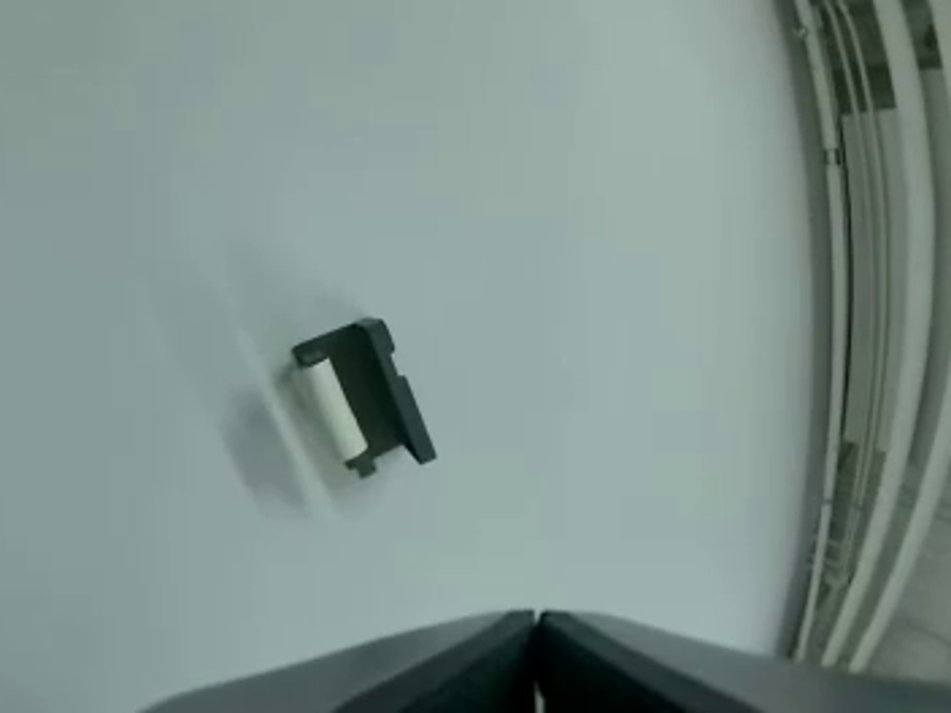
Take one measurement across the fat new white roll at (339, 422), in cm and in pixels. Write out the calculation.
True size ≈ 10.1 cm
Opposite edges: (313, 363), (355, 457)
Size in the image = √((355 - 313)² + (457 - 363)²) = 103 px
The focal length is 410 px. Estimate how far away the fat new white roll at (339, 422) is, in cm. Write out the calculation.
Distance from the camera = focal length · true size / size in the image = 410 · 10.1 / 103 = 40.2 cm
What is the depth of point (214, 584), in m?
0.412
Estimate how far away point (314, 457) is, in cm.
45.3
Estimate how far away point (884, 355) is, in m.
1.145
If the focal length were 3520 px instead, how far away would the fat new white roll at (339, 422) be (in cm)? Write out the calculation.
Distance from the camera = focal length · true size / size in the image = 3520 · 10.1 / 103 = 345.2 cm
